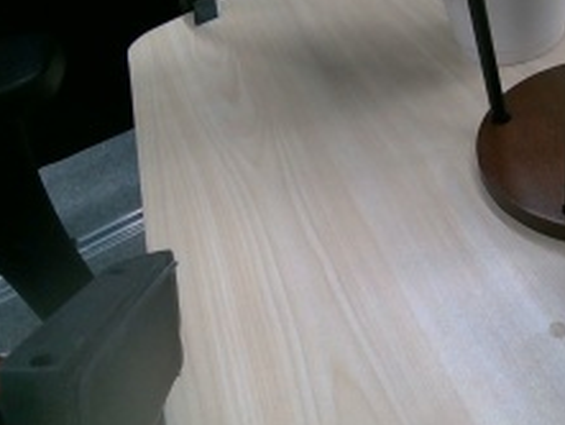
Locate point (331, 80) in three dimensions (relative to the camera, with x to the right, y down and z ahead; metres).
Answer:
(0.031, -0.081, 0.348)

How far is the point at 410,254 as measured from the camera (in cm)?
23.3

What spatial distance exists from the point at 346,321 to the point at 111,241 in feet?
4.233

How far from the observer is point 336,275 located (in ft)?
0.791

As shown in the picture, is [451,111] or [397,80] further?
[397,80]

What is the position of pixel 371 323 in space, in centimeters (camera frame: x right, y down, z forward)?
(3.6, 4.4, 21.7)

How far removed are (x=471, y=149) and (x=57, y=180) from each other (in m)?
1.643

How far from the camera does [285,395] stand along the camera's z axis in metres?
0.211

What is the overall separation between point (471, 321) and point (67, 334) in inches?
6.41

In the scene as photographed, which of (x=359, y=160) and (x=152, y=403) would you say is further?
(x=359, y=160)

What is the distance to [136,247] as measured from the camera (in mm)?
1381

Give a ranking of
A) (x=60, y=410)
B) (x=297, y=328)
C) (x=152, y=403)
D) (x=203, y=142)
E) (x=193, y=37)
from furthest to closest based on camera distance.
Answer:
(x=193, y=37)
(x=203, y=142)
(x=297, y=328)
(x=152, y=403)
(x=60, y=410)

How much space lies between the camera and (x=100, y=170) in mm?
1670

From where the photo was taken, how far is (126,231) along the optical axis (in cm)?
143.5

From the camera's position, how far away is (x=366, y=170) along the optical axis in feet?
0.918

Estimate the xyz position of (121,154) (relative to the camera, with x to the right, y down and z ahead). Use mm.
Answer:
(-458, -164, 1682)

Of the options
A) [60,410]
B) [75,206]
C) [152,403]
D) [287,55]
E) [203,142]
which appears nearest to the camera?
[60,410]

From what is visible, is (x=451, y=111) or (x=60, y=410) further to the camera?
(x=451, y=111)

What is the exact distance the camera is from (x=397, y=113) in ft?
0.988

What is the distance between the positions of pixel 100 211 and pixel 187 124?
4.048 feet

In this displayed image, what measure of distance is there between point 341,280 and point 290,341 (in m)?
0.034

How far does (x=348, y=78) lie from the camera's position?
0.342m

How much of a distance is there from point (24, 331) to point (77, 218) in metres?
0.323
